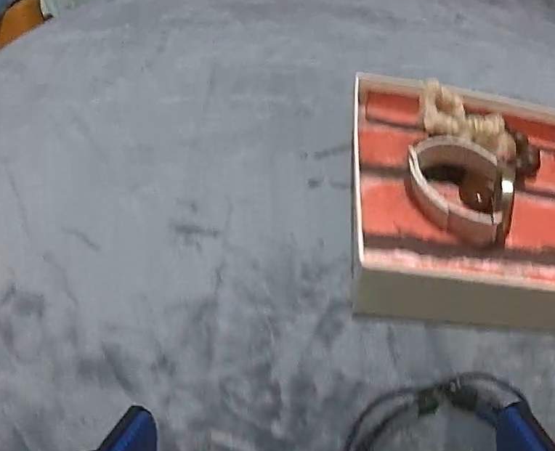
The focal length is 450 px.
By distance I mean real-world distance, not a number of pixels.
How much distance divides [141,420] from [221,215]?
173 millimetres

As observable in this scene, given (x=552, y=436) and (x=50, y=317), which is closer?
(x=552, y=436)

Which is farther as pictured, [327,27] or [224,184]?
[327,27]

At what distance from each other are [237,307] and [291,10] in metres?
0.63

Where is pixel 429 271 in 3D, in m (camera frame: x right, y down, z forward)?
(0.065, 0.019, 0.182)

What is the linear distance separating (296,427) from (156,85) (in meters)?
0.37

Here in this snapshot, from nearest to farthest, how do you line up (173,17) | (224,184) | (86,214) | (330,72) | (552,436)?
(552,436), (86,214), (224,184), (330,72), (173,17)

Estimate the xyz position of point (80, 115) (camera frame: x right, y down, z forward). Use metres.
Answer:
(-0.186, -0.106, 0.384)

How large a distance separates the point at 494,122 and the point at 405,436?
0.22 m

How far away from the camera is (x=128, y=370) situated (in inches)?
7.24

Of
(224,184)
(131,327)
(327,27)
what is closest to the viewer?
(131,327)

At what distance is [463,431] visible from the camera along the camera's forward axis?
15.8cm

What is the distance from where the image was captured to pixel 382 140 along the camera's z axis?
1.119 feet

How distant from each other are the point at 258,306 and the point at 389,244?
85 mm

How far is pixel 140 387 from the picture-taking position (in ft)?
0.58

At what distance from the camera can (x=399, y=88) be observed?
0.37 metres

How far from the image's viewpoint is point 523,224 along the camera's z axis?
26.5 cm

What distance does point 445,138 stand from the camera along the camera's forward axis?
0.909ft

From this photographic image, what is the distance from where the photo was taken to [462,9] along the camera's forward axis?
84.0cm

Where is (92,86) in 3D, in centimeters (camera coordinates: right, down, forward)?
(-20.1, -15.3, 43.9)

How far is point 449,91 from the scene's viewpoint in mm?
310

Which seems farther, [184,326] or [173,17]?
[173,17]
